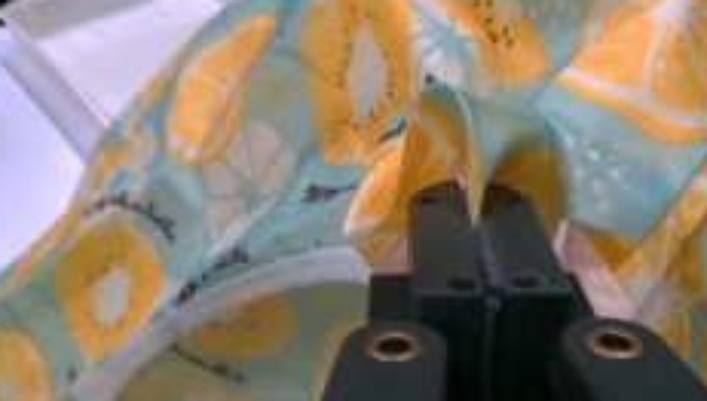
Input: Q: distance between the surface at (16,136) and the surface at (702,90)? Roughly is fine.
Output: 50 cm
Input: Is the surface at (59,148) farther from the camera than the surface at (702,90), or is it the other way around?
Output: the surface at (59,148)
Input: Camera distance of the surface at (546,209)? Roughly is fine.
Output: 12 cm
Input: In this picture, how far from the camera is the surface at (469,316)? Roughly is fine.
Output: 8 cm
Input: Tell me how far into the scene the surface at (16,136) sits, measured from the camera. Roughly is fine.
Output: 52 cm
